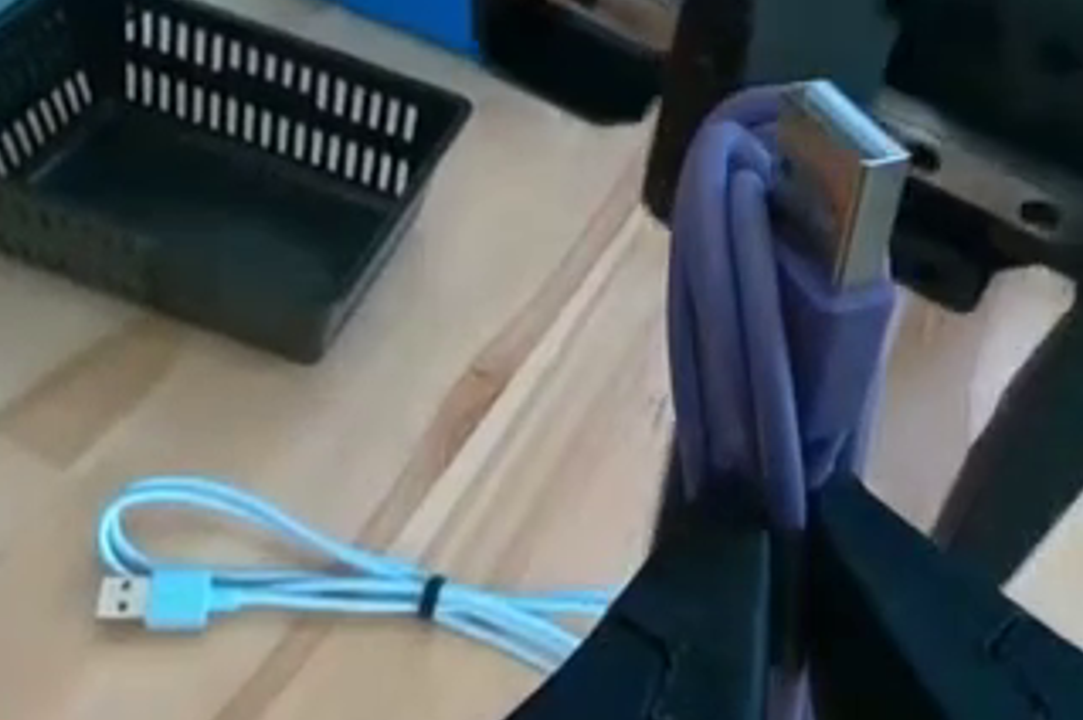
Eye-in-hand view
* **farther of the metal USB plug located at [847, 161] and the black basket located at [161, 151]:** the black basket
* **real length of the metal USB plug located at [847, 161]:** 1.7 centimeters
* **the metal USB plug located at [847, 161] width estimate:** 1.1 centimeters
